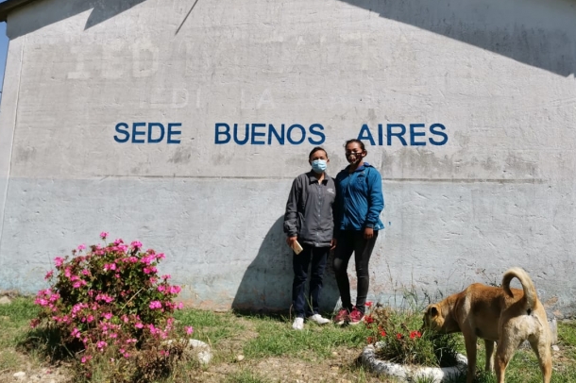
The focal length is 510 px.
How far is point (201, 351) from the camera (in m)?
4.207
